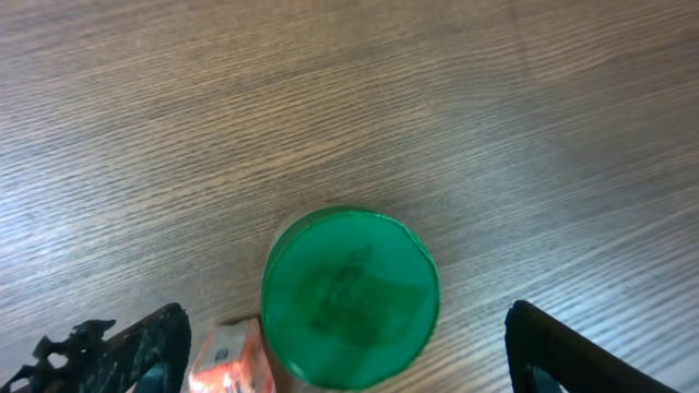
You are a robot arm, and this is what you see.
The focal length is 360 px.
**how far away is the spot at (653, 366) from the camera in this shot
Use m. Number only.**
0.257

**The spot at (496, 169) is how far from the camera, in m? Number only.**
0.232

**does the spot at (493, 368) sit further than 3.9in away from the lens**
yes

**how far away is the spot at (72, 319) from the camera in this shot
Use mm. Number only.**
186

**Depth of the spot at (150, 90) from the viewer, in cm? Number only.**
19.3

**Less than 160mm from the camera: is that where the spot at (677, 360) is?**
no

